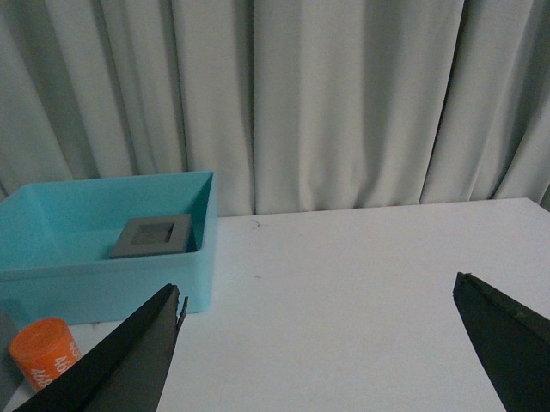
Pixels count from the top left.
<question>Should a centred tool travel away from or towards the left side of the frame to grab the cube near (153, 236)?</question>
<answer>Towards</answer>
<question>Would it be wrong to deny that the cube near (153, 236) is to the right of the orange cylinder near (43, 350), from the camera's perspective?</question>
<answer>Yes</answer>
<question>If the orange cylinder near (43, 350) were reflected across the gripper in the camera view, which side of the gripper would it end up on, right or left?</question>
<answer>Right</answer>
